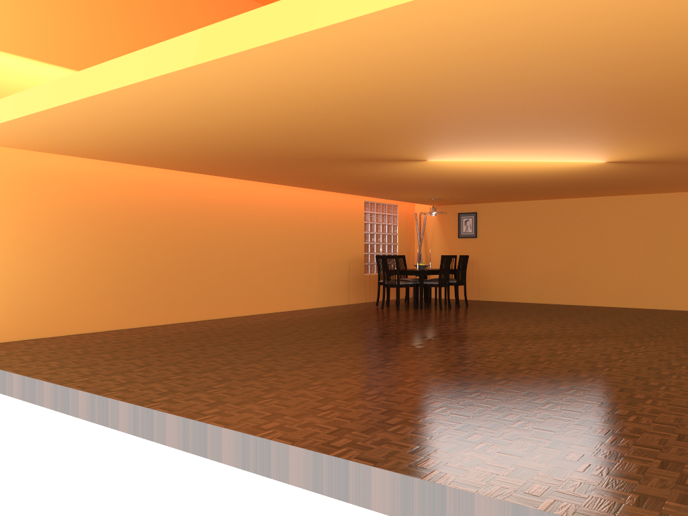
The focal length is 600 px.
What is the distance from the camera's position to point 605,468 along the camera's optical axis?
7.32 feet

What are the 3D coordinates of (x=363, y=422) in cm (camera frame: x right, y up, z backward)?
(9, -79, -285)

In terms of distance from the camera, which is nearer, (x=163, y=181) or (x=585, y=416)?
(x=585, y=416)

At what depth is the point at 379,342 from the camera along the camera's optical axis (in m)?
5.47

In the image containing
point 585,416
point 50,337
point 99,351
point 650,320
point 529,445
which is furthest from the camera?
point 650,320

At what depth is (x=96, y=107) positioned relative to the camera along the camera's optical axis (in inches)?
146

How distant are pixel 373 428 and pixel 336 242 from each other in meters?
6.74

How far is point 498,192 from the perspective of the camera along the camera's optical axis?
868cm

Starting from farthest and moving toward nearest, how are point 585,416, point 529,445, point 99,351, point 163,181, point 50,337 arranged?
point 163,181, point 50,337, point 99,351, point 585,416, point 529,445

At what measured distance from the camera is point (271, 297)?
823 centimetres

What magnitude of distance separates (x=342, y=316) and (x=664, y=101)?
498 cm

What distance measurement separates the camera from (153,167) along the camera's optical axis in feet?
22.0

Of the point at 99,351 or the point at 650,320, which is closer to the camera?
the point at 99,351

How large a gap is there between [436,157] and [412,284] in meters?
3.52

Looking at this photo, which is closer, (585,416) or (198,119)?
(585,416)

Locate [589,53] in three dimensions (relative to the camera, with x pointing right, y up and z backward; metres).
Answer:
(1.11, 0.93, -2.70)

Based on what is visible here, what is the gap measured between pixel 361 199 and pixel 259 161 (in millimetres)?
4247

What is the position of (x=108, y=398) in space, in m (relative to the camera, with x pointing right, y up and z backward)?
(-1.32, -0.79, -3.33)

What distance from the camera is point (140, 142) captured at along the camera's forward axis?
4853 mm

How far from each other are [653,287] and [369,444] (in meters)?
7.79

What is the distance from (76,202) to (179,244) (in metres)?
1.32

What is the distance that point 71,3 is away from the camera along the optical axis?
5952mm

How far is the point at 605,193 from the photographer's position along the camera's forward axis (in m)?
8.86
